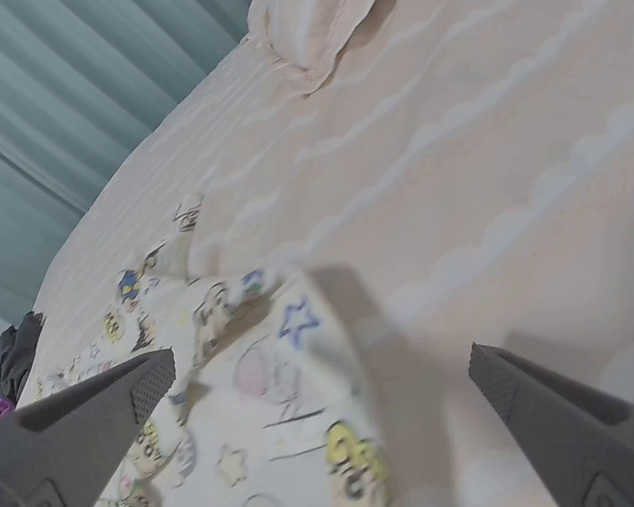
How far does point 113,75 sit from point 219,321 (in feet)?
5.000

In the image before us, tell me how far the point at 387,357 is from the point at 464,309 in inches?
1.53

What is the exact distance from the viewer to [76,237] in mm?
1050

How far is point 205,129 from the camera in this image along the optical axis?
1.654 ft

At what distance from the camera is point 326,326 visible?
0.131 meters

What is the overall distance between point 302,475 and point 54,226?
209.4cm

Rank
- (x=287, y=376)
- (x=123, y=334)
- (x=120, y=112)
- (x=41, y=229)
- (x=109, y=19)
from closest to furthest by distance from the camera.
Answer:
(x=287, y=376) < (x=123, y=334) < (x=109, y=19) < (x=120, y=112) < (x=41, y=229)

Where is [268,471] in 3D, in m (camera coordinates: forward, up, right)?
(0.135, -0.103, -0.022)

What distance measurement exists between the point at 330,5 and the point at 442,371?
37.2 cm

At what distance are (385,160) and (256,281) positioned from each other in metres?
0.111

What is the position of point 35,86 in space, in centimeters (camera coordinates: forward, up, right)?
(100.8, 71.3, -132.6)

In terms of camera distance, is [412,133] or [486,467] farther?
[412,133]

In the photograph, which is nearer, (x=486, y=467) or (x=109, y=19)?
(x=486, y=467)

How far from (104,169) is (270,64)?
4.609 feet

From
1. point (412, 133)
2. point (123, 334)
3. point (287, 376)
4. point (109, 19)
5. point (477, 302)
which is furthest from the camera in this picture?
point (109, 19)

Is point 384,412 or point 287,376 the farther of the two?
point 287,376

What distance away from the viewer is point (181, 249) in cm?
28.9

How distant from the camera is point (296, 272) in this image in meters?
0.151

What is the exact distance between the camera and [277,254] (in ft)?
0.695

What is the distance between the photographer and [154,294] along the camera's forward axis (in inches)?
8.92

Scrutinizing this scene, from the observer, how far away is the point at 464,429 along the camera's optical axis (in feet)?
0.345

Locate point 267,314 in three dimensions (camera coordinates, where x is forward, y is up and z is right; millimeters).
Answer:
(161, -31, -25)

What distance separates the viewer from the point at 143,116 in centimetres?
128.2
